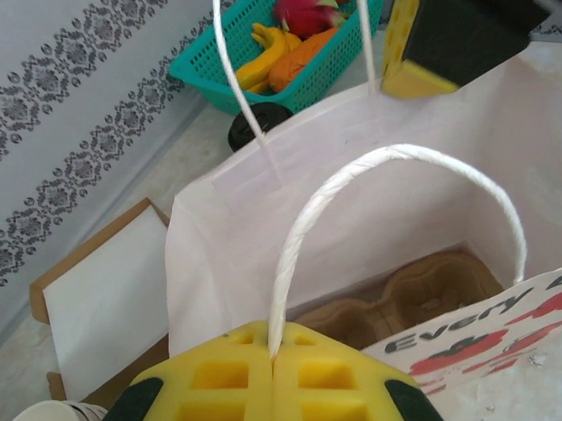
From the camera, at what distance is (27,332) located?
517 millimetres

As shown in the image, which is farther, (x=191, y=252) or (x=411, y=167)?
(x=411, y=167)

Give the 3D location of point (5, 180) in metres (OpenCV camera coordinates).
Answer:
(-0.392, -0.043, 0.492)

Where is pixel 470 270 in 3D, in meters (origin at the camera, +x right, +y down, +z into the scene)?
(0.176, 0.055, 0.333)

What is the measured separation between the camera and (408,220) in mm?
315

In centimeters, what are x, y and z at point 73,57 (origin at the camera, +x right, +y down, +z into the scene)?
(-30.7, -22.7, 51.6)

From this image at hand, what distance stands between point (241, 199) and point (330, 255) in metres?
0.12

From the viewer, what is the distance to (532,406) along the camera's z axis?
1.042 ft

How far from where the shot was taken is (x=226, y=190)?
216mm

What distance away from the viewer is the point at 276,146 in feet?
0.71

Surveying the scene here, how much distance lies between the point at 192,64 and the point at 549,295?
2.071 ft

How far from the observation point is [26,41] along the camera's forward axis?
463 millimetres

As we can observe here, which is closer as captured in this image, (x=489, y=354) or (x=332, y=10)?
(x=489, y=354)

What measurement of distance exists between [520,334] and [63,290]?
0.53 m

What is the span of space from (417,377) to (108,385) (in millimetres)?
341

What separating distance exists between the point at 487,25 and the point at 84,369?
1.629 feet

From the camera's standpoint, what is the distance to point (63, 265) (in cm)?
50.5

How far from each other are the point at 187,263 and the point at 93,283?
353mm

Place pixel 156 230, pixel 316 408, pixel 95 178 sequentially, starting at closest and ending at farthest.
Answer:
pixel 316 408 → pixel 156 230 → pixel 95 178

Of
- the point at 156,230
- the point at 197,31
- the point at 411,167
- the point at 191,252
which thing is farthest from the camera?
the point at 197,31

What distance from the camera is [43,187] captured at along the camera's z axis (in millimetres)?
536

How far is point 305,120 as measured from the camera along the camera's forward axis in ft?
0.70
